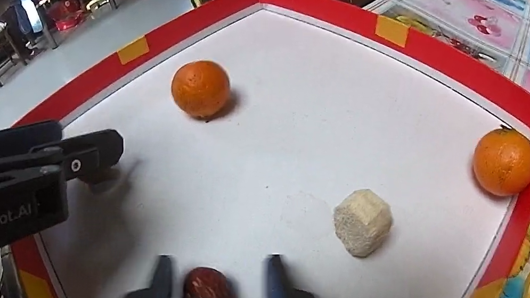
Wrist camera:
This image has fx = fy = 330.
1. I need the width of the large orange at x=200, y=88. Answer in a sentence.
The large orange at x=200, y=88 is roughly 35 millimeters across.
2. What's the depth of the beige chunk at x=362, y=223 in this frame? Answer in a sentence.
The distance from the camera to the beige chunk at x=362, y=223 comes out to 112 millimeters.
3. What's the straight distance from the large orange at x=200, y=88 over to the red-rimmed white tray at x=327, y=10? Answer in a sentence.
Measured point to point, the large orange at x=200, y=88 and the red-rimmed white tray at x=327, y=10 are 137 millimeters apart.
